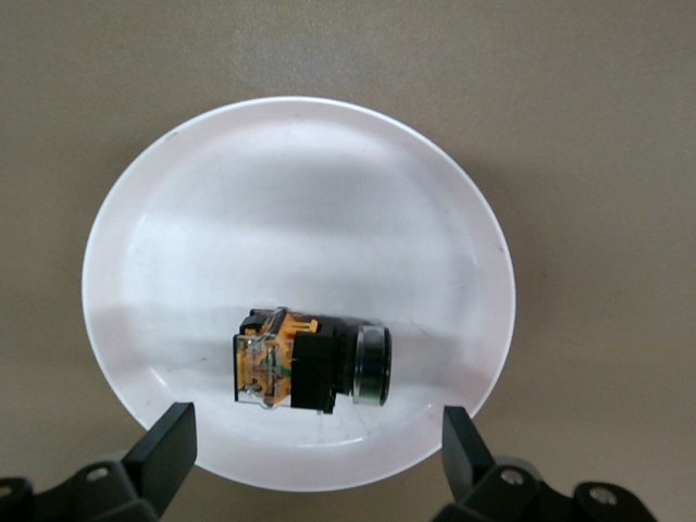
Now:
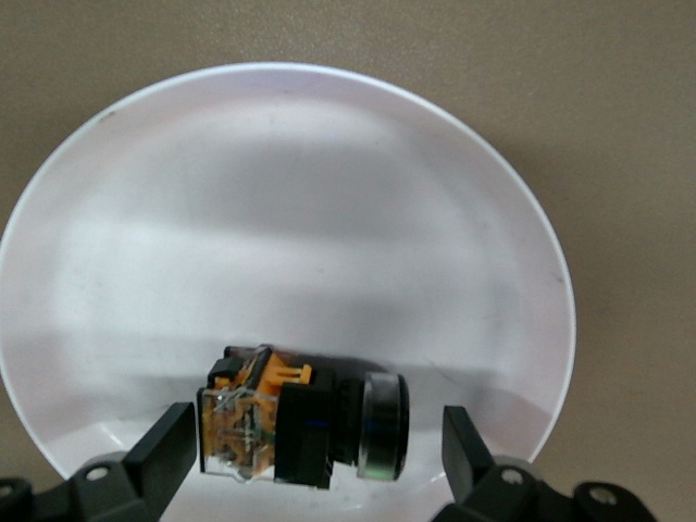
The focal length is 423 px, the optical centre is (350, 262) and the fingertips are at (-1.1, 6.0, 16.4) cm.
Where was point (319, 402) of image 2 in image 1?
[323, 345]
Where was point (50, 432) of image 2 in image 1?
[120, 377]
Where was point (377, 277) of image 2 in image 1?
[367, 253]
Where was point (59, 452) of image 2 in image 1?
[126, 393]
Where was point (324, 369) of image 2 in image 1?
[327, 323]
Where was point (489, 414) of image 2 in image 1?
[454, 358]
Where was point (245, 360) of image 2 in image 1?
[266, 318]
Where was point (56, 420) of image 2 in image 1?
[123, 368]
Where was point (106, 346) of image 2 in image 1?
[158, 310]
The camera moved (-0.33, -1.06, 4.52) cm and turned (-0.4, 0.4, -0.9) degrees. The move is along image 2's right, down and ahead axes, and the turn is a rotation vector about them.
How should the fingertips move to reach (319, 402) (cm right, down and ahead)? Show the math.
Same point in image 1: (323, 345)
Lens distortion: small
Without the rotation = (323, 345) rotated by (0.4, -0.4, 0.9) degrees = (319, 342)
Parallax in y = 342 - 402 = -60 px
Pixels from centre = 342 - 262 = 80 px
Depth = (focal length × move down - pixels from centre × move ahead) / parallax = (423 × (-1.06) - 80 × 4.52) / (-60) = (-448.38 - 361.6) / (-60) = -809.98 / (-60) = 13.5 cm
Right of the camera = (x - centre x) × depth / focal length = (319 - 350) × 13.5 / 423 = -1.0 cm
Down from the camera = (y - centre y) × depth / focal length = (402 - 262) × 13.5 / 423 = 4.5 cm
From the fingertips = (right, down, depth) - fingertips = (-1.0, 4.5, 13.5) - (-1.1, 6.0, 16.4) = (0.1, -1.5, -2.9) cm
Between the fingers? no
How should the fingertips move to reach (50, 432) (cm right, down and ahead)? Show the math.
Same point in image 1: (120, 377)
Lens distortion: small
Without the rotation = (120, 377) rotated by (0.4, -0.4, 0.9) degrees = (115, 371)
Parallax in x = 115 - 50 = 65 px
Pixels from centre = 115 - 350 = -235 px
Depth = (focal length × move right - pixels from centre × move ahead) / parallax = (423 × (-0.33) - (-235) × 4.52) / 65 = (-139.59 - (-1062.2)) / 65 = 922.61 / 65 = 14.2 cm
Right of the camera ≈ -10.2 cm
Down from the camera ≈ 5.8 cm
From the fingertips = (right, down, depth) - fingertips = (-10.2, 5.8, 14.2) - (-1.1, 6.0, 16.4) = (-9.1, -0.2, -2.2) cm
Between the fingers? no
